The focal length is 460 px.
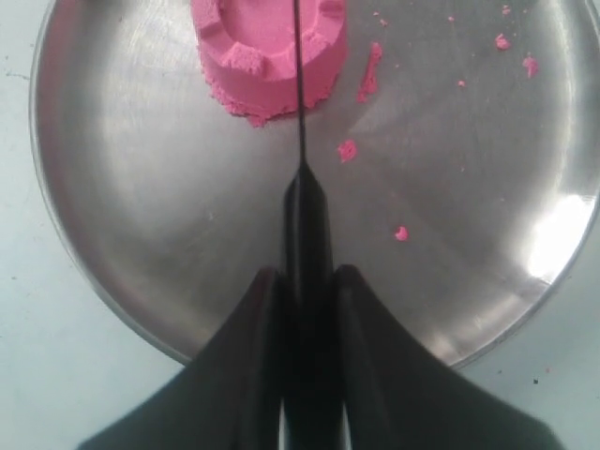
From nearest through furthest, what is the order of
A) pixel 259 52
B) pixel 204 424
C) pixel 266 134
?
pixel 204 424
pixel 259 52
pixel 266 134

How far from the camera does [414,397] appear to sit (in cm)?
6.7

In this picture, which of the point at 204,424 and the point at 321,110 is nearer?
the point at 204,424

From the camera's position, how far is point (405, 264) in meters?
0.220

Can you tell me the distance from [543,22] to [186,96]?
180mm

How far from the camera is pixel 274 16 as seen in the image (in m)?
0.163

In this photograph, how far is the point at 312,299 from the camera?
4.21 inches

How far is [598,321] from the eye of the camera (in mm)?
229

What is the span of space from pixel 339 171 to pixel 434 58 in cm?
7.3

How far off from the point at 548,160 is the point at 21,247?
253 millimetres

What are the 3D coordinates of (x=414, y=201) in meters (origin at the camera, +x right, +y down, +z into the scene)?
(0.056, -0.002, 0.222)

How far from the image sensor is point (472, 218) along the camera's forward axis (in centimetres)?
22.1

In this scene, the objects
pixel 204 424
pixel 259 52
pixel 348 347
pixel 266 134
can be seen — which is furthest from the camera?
pixel 266 134

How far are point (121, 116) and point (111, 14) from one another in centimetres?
4.9

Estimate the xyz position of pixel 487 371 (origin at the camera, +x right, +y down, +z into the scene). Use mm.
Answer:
(92, 81, 226)

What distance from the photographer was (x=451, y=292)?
0.219m

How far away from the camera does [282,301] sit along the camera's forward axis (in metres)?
0.105

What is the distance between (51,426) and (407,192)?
194mm

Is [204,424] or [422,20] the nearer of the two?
[204,424]

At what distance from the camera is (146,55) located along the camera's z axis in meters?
0.221

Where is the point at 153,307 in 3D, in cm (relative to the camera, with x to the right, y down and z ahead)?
(-6.5, 4.6, 20.8)

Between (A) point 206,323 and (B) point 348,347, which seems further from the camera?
(A) point 206,323

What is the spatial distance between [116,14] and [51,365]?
0.541ft
